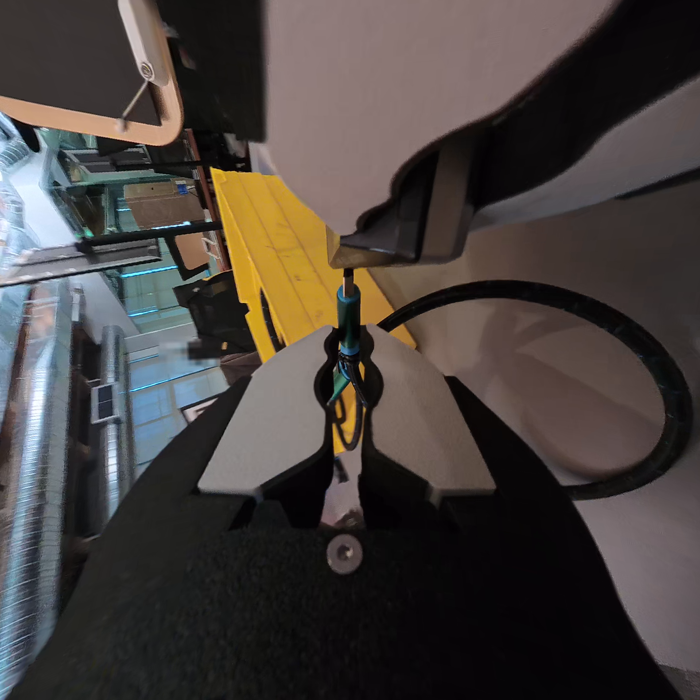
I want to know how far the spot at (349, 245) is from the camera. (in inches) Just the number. 3.4
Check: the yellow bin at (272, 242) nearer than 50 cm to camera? Yes.
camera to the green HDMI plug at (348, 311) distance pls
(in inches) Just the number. 5.1
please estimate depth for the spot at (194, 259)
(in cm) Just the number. 265.7
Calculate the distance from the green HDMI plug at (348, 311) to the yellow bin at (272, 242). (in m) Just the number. 0.176
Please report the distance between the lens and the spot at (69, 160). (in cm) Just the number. 492.1
